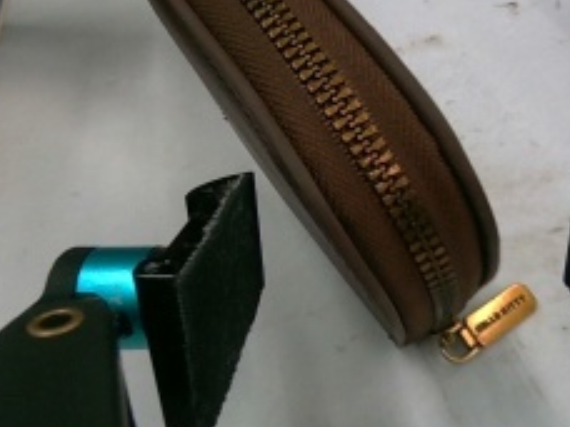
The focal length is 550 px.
Question: I'd like to know which is nearer the camera: the spot at pixel (521, 108) or the spot at pixel (393, 293).
Answer: spot at pixel (393, 293)

Question: Depth estimate for the pouch near (328, 131), please. In cm, please.
Answer: 10.7

Question: For this image, determine the depth of the spot at pixel (341, 141). In cm, please.
Answer: 10.6

